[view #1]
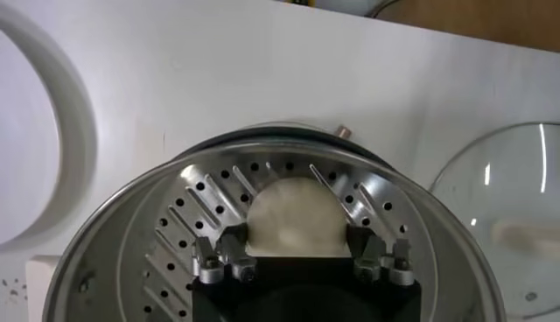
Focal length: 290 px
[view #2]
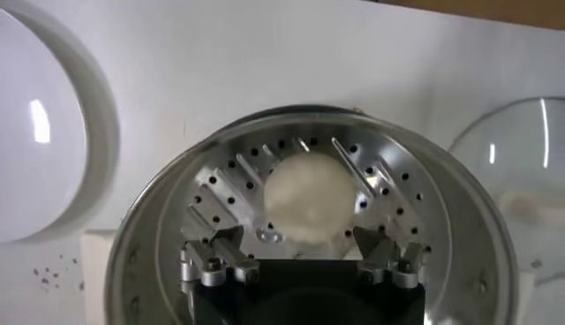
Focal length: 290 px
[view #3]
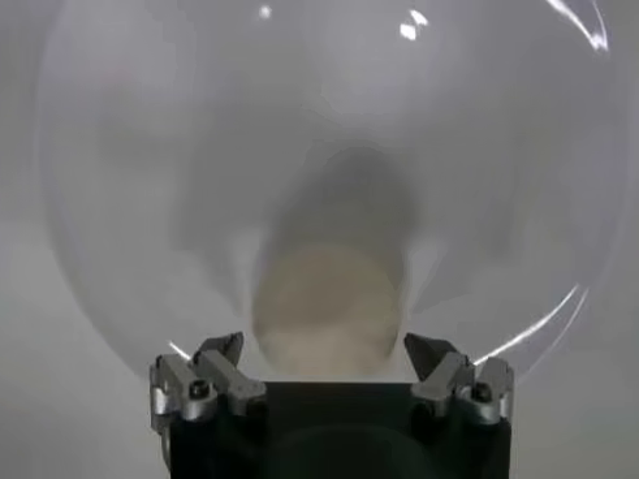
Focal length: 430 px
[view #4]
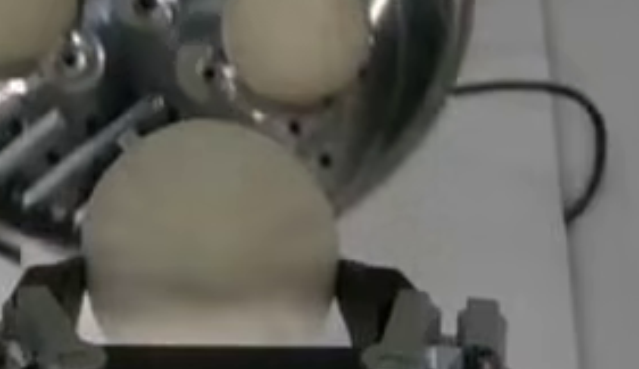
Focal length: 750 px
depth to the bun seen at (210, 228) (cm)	22.2
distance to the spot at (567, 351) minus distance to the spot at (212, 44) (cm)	16.9
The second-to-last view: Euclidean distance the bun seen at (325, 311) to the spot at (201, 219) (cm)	9.0
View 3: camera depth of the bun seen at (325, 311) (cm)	24.6
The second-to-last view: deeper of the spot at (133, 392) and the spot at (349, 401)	spot at (133, 392)
